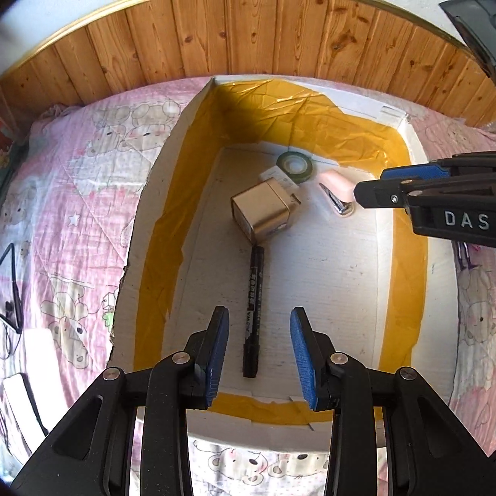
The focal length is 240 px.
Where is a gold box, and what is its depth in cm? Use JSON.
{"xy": [263, 209], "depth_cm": 21.9}
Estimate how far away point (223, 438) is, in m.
0.103
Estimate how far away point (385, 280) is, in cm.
24.3
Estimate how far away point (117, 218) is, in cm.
26.5
